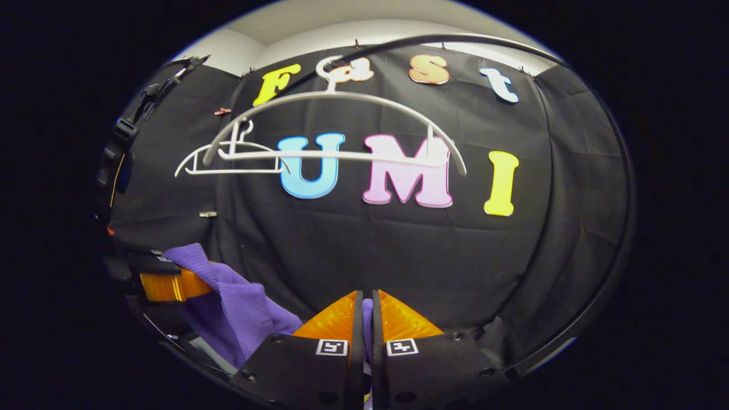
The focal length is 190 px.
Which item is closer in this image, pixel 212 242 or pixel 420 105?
pixel 420 105

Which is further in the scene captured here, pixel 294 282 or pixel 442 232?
pixel 294 282

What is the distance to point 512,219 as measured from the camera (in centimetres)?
62.4

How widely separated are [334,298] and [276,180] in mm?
716

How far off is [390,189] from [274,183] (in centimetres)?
51.8

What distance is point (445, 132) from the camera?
620mm

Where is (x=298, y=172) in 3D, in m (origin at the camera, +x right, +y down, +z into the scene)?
(-0.285, -0.177, 0.724)

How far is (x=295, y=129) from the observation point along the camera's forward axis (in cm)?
71.4

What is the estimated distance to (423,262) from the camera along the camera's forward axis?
0.717m

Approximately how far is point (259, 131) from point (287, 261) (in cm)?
77.0

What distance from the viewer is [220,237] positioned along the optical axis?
0.774 metres

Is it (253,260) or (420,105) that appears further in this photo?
(253,260)

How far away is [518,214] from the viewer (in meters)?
0.615

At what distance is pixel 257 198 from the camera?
2.487 ft

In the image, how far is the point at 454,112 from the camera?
598mm

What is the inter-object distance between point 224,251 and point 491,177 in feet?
4.607

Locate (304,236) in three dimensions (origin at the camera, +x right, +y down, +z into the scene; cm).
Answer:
(-27.4, 13.5, 78.2)

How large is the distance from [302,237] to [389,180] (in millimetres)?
476

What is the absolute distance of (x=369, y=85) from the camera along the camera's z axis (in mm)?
636

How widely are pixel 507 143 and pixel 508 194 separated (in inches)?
10.10

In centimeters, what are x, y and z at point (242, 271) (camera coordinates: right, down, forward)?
(-71.4, 41.1, 82.8)
